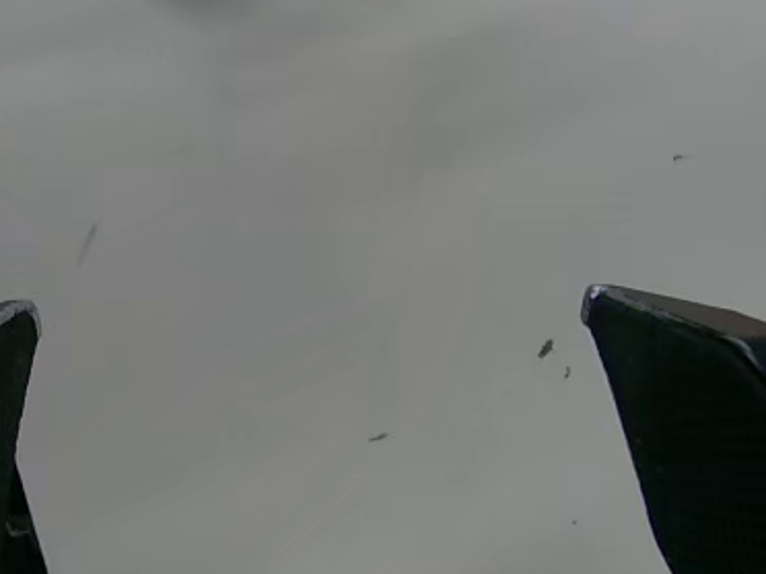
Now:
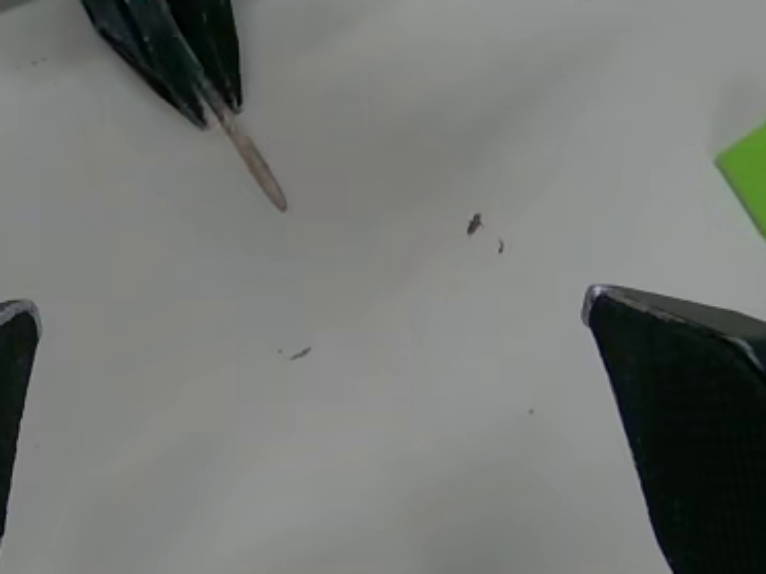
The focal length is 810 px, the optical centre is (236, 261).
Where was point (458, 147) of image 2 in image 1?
[541, 279]
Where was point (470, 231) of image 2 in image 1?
[541, 355]
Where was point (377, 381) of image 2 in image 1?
[441, 473]
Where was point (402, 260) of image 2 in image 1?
[477, 371]
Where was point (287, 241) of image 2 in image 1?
[379, 339]
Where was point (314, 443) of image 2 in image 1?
[378, 517]
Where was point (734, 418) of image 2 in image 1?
on the gripper
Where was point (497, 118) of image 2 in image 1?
[580, 258]
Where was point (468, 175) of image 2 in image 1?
[547, 306]
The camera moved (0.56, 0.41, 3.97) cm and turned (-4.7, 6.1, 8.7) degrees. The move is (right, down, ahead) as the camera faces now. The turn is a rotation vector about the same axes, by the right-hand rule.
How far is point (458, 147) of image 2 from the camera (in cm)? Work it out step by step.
Match in image 1: (541, 279)
Lens distortion: small
Without the rotation = (541, 279) rotated by (4.7, -6.1, -8.7) degrees = (441, 175)
Shift in y = 175 − 147 = 28 px
Pixels from centre = 175 − 261 = -86 px
Depth = (focal length × move down − pixels from centre × move ahead) / shift = (810 × 0.41 − (-86) × 3.97) / 28 = (332.1 − (-341.42)) / 28 = 673.52 / 28 = 24.1 cm
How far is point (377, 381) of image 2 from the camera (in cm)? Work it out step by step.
Match in image 1: (441, 473)
Lens distortion: small
Without the rotation = (441, 473) rotated by (4.7, -6.1, -8.7) degrees = (372, 374)
Shift in y = 374 − 381 = -7 px, too small to triangulate
Depth ≈ 20.3 cm
